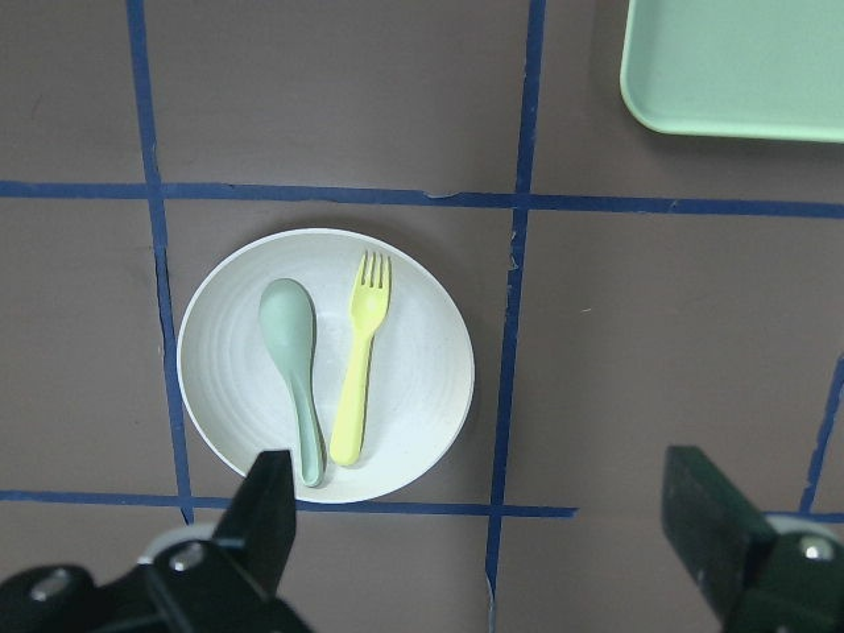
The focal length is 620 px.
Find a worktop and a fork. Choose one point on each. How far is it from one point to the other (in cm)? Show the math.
Worktop: at (634, 396), depth ≈ 44.5 cm
Fork: at (352, 383), depth ≈ 42.9 cm
Offset across the image ≈ 20.2 cm
Depth offset = 44.5 - 42.9 = 1.6 cm
Straight-line distance = sqrt(offset across the image^2 + depth offset^2) = sqrt(20.2^2 + 1.6^2) = 20.3 cm
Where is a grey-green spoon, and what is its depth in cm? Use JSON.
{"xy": [290, 331], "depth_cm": 41.2}
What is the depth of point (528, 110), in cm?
38.5
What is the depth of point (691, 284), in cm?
42.0
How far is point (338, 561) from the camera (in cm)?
49.0
